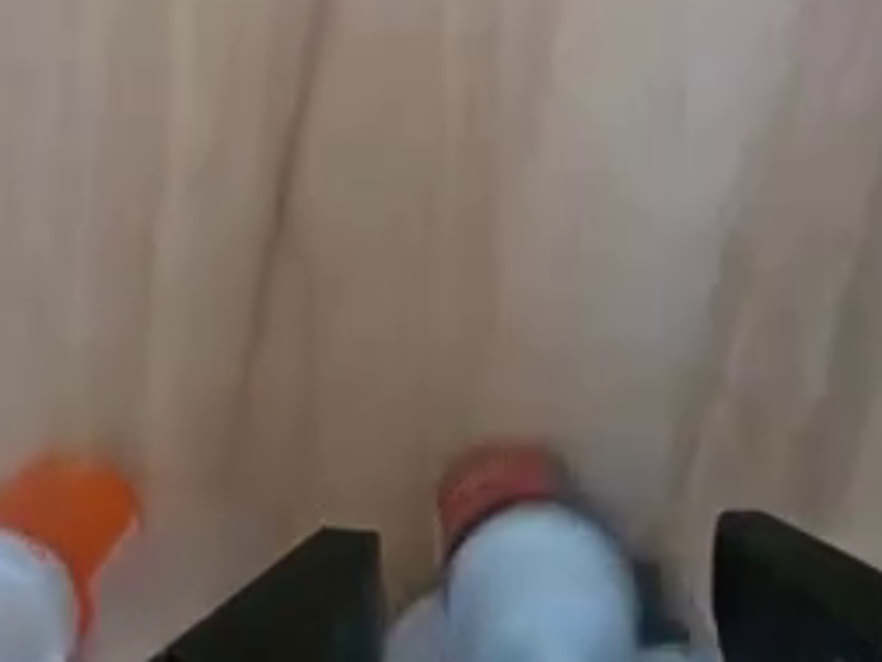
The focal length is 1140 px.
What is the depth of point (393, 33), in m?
0.124
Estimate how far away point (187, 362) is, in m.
0.131
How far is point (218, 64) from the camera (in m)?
0.124
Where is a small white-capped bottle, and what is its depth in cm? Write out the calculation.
Pixel: (544, 604)
Endpoints: (446, 605), (631, 589)
Size in the image = √((631 − 446)² + (605 − 589)²) = 186 px
Actual size ≈ 1.8 cm
Depth = focal length × actual size ÷ size in the image = 1140 × 1.8 ÷ 186 = 11.0 cm
